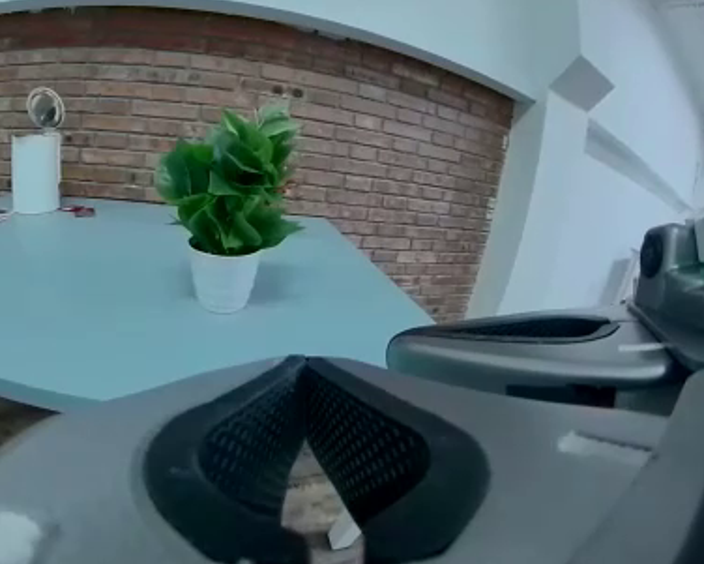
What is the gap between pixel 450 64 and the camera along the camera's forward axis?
84.9cm

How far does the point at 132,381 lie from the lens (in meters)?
0.228

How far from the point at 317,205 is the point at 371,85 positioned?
19.23 inches

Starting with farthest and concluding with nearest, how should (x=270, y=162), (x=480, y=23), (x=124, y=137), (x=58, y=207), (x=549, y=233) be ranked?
(x=549, y=233) > (x=480, y=23) > (x=124, y=137) > (x=58, y=207) > (x=270, y=162)

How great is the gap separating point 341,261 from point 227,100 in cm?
64.1

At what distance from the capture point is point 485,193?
4.212ft

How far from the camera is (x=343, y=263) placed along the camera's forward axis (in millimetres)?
640

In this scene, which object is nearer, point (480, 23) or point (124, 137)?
point (124, 137)

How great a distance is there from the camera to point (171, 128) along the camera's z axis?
26.94 inches

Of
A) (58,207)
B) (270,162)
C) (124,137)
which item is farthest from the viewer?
(124,137)

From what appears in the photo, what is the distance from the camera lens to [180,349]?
0.288 meters

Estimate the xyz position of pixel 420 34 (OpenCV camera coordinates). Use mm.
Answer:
(270, -807, 732)

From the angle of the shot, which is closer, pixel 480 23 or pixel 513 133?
pixel 480 23

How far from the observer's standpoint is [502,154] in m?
1.233

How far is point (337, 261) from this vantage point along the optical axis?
64.6cm

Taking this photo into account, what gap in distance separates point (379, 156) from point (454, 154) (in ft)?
1.208

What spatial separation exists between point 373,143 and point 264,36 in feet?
1.772

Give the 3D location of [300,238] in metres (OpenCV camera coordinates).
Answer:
(-0.136, -0.113, 0.739)

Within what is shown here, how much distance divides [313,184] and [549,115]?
1096 mm

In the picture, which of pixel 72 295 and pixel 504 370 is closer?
pixel 504 370

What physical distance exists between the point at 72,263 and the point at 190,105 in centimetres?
62.9

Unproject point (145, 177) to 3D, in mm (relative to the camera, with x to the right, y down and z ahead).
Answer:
(-668, -322, 717)

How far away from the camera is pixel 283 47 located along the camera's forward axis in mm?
702
